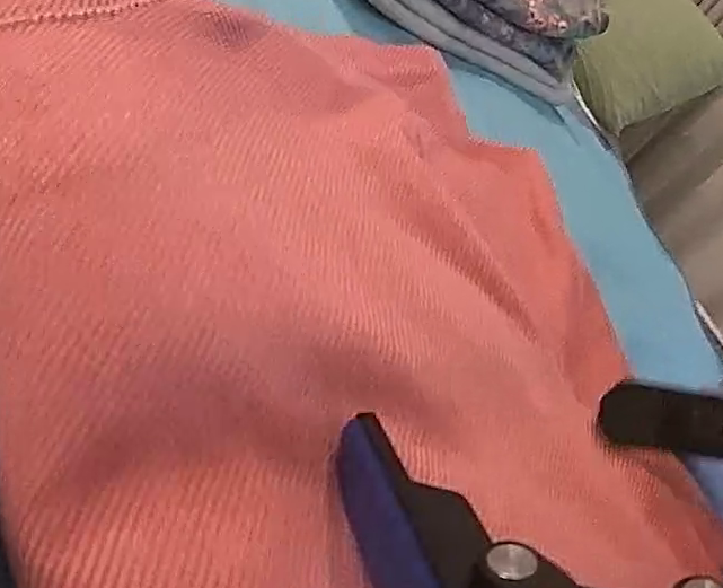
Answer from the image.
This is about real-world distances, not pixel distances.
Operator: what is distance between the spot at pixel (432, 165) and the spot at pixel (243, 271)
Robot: ~10.6 cm
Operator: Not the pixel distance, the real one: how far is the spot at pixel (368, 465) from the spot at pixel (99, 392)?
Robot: The distance is about 4.5 cm.
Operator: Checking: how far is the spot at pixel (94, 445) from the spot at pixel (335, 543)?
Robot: Straight line: 4.4 cm.
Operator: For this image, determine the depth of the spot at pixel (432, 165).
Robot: The depth is 21.1 cm.
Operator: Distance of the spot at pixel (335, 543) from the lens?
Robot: Around 11.1 cm.
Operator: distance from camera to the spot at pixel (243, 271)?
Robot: The spot at pixel (243, 271) sits about 12.1 cm away.
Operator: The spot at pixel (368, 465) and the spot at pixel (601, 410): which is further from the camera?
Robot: Looks like the spot at pixel (601, 410).
